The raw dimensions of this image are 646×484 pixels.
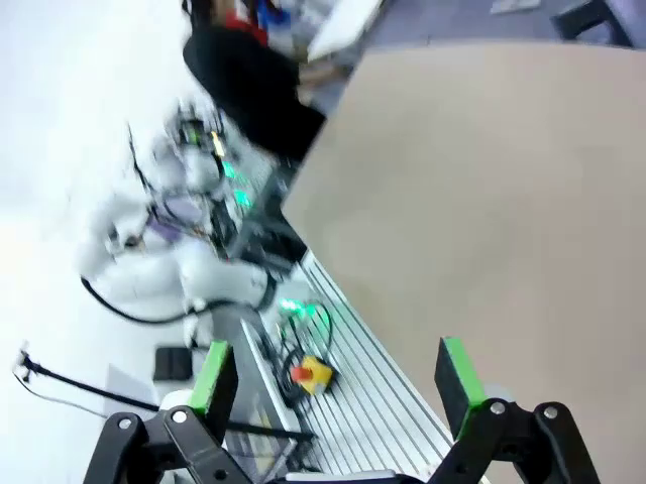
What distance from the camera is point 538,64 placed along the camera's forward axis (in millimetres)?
489

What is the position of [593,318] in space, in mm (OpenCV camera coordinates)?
(294, 77, 322)

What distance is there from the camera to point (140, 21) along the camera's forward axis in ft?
12.288

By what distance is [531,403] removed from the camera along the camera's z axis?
34.8 centimetres

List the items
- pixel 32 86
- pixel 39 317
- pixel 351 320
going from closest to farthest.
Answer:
pixel 351 320 → pixel 39 317 → pixel 32 86

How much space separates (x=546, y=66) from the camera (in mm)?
474

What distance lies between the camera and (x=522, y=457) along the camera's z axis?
0.279ft

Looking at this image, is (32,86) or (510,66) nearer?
(510,66)

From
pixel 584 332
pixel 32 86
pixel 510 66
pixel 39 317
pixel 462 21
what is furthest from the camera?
pixel 32 86

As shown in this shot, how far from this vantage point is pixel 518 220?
454 millimetres

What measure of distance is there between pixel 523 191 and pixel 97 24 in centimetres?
529.7

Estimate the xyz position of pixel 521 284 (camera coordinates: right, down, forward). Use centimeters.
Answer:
(24.9, 4.7, 41.9)

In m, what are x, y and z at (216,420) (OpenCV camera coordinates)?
(-0.034, 0.054, 0.103)

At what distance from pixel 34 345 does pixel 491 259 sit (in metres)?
3.205

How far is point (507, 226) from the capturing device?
18.37 inches

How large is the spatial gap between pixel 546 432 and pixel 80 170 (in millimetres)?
5354

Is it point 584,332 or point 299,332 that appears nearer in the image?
point 584,332

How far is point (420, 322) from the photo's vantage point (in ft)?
1.782

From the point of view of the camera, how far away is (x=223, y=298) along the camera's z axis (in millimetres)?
987

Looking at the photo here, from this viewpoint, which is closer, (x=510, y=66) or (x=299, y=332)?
(x=510, y=66)

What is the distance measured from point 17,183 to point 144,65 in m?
2.435

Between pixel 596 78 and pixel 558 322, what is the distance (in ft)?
1.170

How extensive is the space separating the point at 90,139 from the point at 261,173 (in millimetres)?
3488
